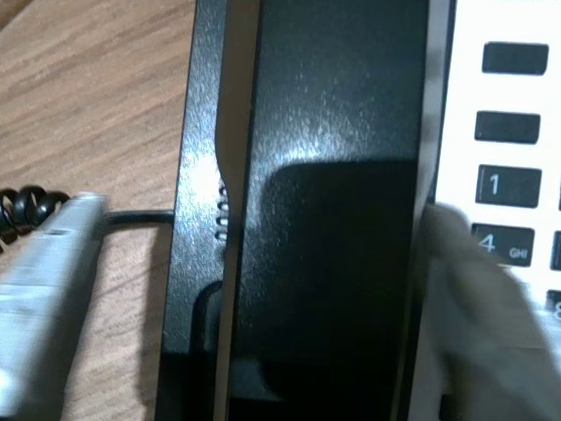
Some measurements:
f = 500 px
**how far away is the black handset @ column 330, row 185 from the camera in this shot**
0.106 metres

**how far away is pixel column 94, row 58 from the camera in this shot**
0.187 metres

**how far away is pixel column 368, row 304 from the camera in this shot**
0.103 metres

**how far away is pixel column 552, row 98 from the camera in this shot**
0.135 metres

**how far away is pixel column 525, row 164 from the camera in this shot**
0.135 metres

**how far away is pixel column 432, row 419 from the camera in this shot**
0.136 metres

